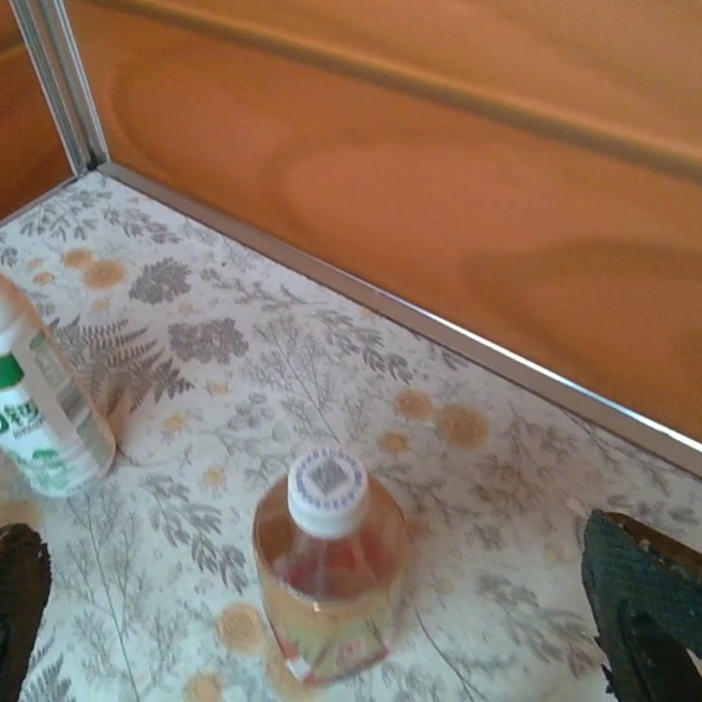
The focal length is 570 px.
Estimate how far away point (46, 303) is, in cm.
52.6
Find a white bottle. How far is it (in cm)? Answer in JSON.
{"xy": [2, 359], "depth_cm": 29.3}
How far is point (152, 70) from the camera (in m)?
0.563
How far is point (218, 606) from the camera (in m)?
0.353
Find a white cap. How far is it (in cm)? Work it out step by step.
Pixel: (326, 483)
Opposite edges: (328, 448), (328, 537)
Size in pixels = 537 - 448 = 89 px
True size ≈ 3.2 cm
Depth = focal length × true size / size in pixels = 570 × 3.2 / 89 = 20.5 cm
